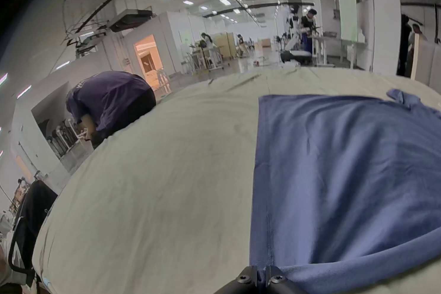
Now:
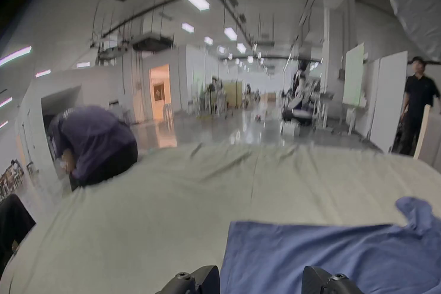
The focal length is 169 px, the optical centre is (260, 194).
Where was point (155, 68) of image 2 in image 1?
[139, 41]
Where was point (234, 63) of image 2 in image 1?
[219, 18]
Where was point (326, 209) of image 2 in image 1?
[328, 91]
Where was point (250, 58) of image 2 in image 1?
[236, 10]
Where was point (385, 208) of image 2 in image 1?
[377, 94]
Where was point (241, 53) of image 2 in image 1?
[225, 6]
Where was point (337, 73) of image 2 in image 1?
[331, 13]
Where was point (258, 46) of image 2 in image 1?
out of view
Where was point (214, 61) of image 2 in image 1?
[198, 19]
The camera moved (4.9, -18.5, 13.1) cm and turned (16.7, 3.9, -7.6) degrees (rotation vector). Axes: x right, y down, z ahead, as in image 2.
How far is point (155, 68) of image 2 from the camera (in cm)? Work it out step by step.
Same point in image 1: (139, 41)
Lens distortion: too large to triangulate
Estimated depth ≈ 459.8 cm
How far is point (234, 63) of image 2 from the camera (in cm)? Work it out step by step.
Same point in image 1: (219, 18)
Lens distortion: too large to triangulate
Estimated depth ≈ 536.3 cm
